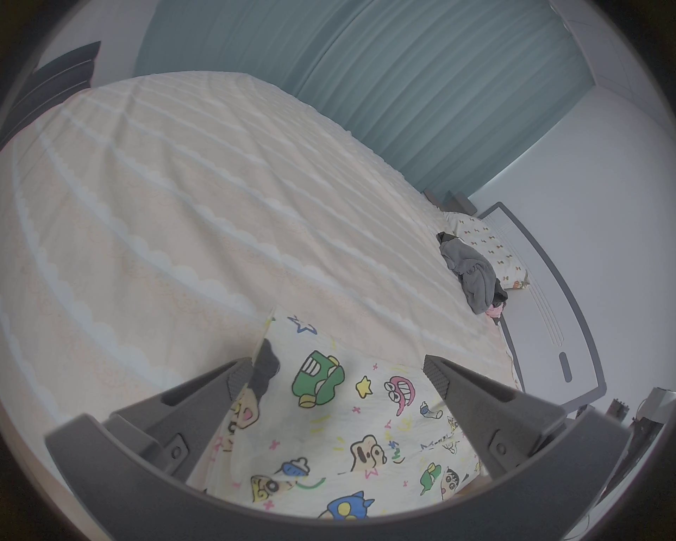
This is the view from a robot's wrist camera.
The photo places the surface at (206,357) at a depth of 10.8 centimetres.
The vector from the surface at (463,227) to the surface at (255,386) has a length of 134.9 centimetres.
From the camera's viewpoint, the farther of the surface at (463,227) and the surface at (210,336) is the surface at (463,227).
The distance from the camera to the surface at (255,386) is 9.6 centimetres.
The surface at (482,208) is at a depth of 126.7 centimetres.
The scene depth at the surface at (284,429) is 9.8 centimetres.
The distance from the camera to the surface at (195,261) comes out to 13.8 centimetres.
